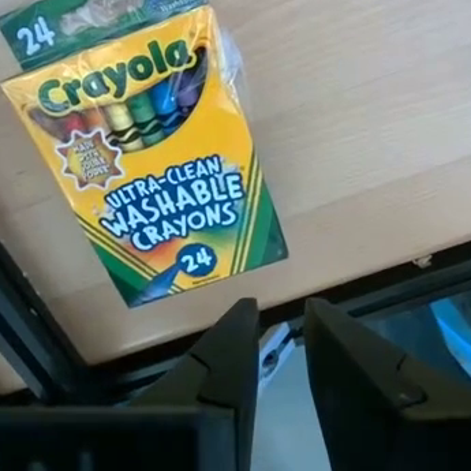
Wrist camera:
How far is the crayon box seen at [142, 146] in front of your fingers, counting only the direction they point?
0.057 m.
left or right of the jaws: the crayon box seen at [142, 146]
Left.
